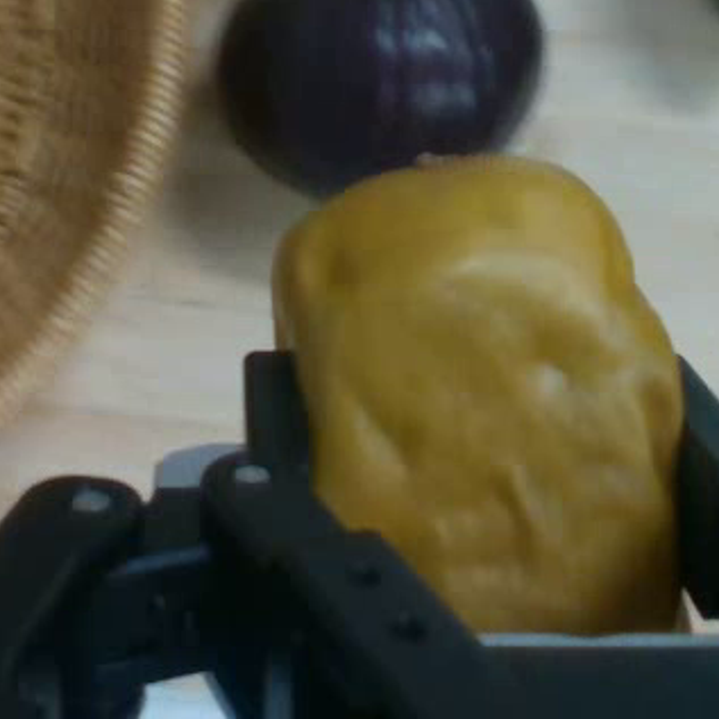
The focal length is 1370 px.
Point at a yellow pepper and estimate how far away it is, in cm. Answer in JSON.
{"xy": [481, 377], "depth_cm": 15.3}
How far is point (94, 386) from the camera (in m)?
0.38
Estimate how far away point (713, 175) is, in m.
0.37
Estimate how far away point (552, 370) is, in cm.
15.3
